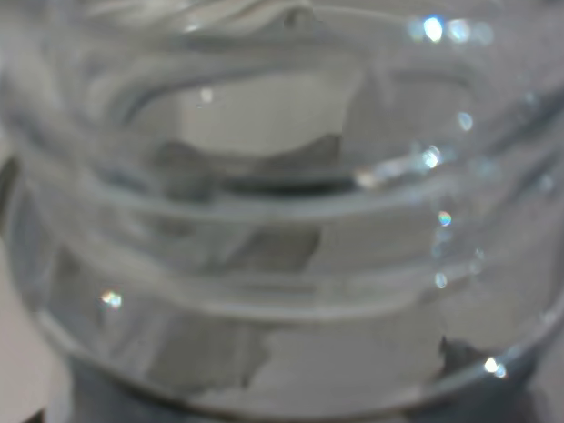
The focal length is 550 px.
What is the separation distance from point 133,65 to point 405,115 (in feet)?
0.468

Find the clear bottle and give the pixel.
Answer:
[284,218]

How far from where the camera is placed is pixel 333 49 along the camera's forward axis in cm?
30.8

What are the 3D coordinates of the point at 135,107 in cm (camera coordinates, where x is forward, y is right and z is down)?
(27.6, -7.3, -5.1)

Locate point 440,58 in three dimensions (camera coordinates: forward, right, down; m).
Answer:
(0.315, 0.090, -0.087)

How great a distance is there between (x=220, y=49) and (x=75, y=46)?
72mm

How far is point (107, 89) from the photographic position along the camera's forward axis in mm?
272

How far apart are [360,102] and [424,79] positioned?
0.041 metres

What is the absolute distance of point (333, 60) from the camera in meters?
0.305

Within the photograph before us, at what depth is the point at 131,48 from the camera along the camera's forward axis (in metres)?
0.282

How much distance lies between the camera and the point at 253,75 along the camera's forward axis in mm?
297

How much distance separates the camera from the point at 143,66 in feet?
0.928

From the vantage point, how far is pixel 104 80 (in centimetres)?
27.3

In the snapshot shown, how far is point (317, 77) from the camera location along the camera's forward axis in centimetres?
30.0

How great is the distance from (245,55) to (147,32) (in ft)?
0.167
